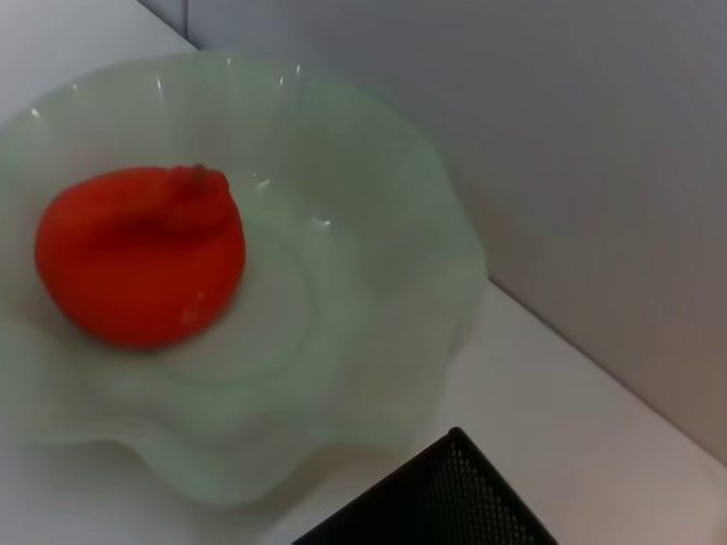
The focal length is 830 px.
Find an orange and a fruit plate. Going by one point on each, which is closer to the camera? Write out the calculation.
Orange: at (141, 254), depth ~ 33.6 cm
Fruit plate: at (399, 299), depth ~ 37.3 cm
Depths: 33.6 < 37.3
Answer: orange
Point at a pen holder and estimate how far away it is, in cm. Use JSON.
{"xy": [441, 503], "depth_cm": 23.2}
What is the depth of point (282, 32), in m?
0.430
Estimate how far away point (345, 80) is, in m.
0.404
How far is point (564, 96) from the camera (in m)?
0.326
